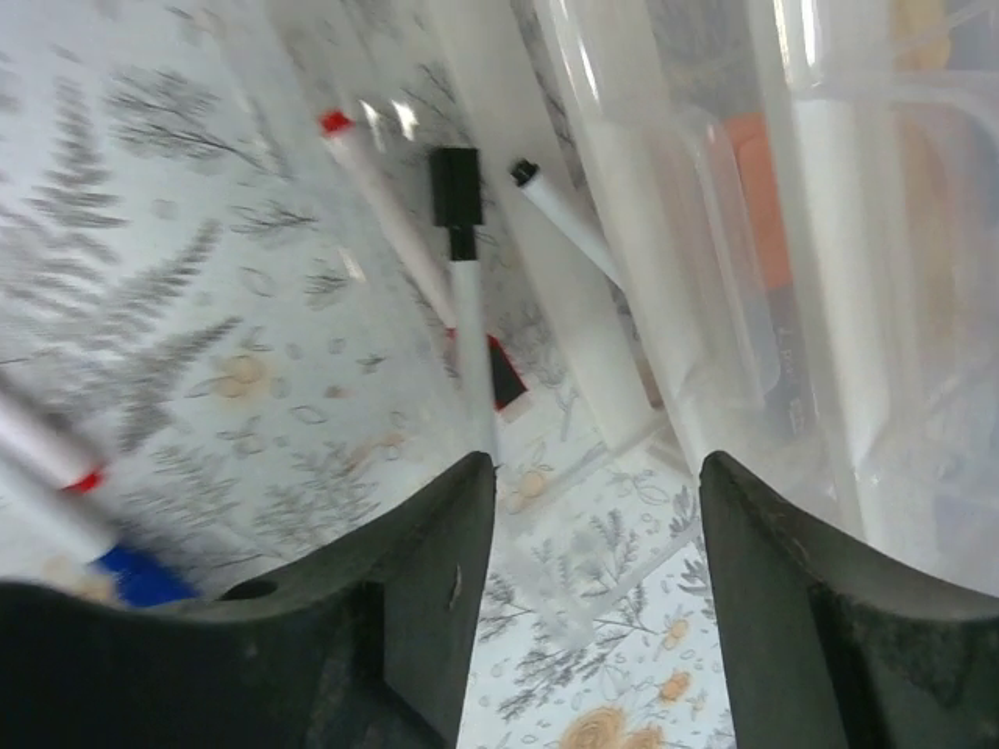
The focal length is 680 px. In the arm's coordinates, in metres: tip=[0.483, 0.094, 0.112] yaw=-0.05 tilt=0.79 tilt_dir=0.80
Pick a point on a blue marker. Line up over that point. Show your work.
Blue marker: pixel (61, 515)
Where the gripper would land: (429, 356)
Offset right in the picture ≈ -0.109 m
Offset up in the picture ≈ -0.025 m
Picture right, in the arm's axes = (cos(yaw), sin(yaw)) = (cos(-0.05), sin(-0.05)) = (0.999, -0.050)
Picture up, in the arm's axes = (-sin(yaw), cos(yaw)) = (0.050, 0.999)
Move = offset right · picture right + offset up · picture up = -0.109 · (0.999, -0.050) + (-0.025) · (0.050, 0.999) = (-0.110, -0.020) m
Goal = tip + move = (0.483, 0.094) + (-0.110, -0.020) = (0.373, 0.074) m
Length of the move = √((-0.110)² + (-0.020)²) = 0.112 m
Lined up before moving (within 0.02 m)? 0.112 ≥ 0.02, so no
